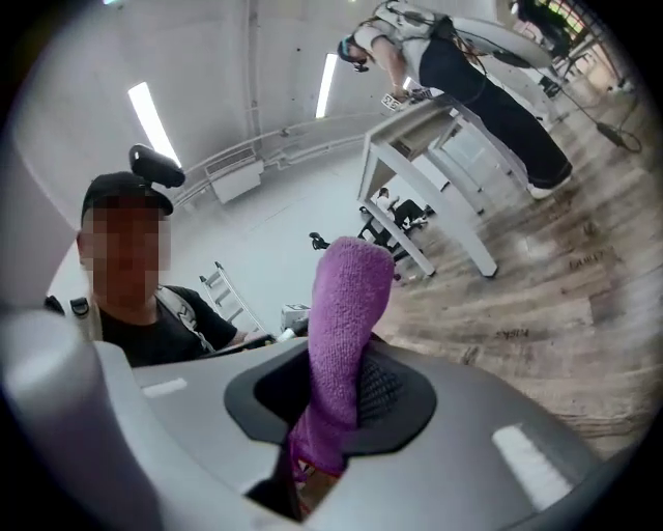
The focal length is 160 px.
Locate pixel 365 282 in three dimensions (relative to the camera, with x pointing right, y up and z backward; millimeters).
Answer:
(17, -11, -87)

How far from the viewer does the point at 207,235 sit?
7.695ft

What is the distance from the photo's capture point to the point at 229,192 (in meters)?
2.344

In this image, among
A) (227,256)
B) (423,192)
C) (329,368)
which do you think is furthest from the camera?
(227,256)

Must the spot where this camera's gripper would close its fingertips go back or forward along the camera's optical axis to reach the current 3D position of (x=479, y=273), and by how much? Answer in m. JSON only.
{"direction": "forward", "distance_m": 0.462}

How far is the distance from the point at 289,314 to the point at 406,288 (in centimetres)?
110.4

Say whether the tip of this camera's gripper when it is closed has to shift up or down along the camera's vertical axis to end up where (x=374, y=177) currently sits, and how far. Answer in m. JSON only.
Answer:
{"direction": "up", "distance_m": 0.498}

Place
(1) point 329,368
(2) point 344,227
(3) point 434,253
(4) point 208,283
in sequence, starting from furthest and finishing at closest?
1. (2) point 344,227
2. (4) point 208,283
3. (3) point 434,253
4. (1) point 329,368

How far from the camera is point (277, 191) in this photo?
2965 mm

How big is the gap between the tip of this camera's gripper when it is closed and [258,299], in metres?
2.527

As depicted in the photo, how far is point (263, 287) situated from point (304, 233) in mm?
1182

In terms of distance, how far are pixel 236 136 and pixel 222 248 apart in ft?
6.668

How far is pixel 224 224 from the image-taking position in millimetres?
2484

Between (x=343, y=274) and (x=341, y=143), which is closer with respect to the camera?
(x=343, y=274)

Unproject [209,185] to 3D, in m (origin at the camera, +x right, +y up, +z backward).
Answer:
(-2.263, 1.404, -2.206)

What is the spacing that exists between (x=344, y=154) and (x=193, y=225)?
157.23 inches

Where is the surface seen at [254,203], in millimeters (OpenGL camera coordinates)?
(-1583, 1157, -2757)

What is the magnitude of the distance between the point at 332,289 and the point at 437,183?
5459mm

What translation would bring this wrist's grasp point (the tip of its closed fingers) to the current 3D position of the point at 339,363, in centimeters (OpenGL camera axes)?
(0.9, -0.4, 2.7)

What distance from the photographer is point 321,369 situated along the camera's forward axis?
0.081 metres

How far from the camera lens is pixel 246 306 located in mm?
2086

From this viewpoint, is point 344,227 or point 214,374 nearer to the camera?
point 214,374

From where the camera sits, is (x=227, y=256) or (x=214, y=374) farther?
(x=227, y=256)

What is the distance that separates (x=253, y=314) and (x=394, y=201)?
3122 mm

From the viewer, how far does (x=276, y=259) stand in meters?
2.542

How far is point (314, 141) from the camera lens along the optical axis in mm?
3261

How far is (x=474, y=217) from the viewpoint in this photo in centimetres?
102.7
